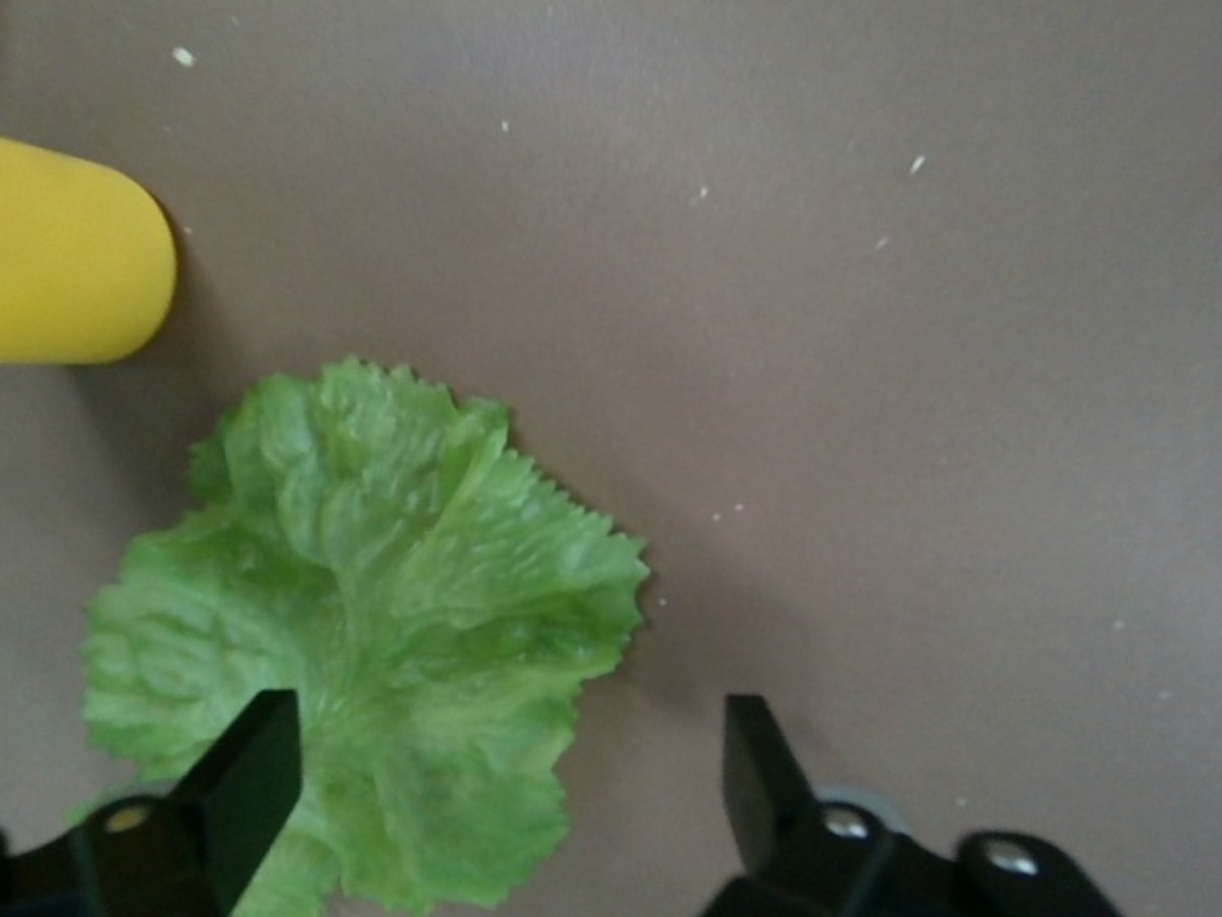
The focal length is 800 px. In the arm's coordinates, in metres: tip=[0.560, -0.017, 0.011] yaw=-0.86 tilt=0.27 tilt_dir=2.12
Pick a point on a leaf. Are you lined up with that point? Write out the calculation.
Leaf: at (372, 610)
Going straight down, the gripper lands at: (519, 716)
Offset right in the picture: about -0.034 m
Offset up in the picture: about 0.020 m
Picture right, in the arm's axes = (cos(yaw), sin(yaw)) = (cos(-0.86), sin(-0.86)) = (0.652, -0.758)
Picture up, in the arm's axes = (-sin(yaw), cos(yaw)) = (0.758, 0.652)
Move = offset right * picture right + offset up * picture up = -0.034 * (0.652, -0.758) + 0.020 * (0.758, 0.652) = (-0.007, 0.039) m
New position = tip + move = (0.560, -0.017) + (-0.007, 0.039) = (0.553, 0.022) m
Length of the move = sqrt((-0.007)^2 + 0.039^2) = 0.040 m
Lined up (within 0.02 m)? 0.040 >= 0.02, so no
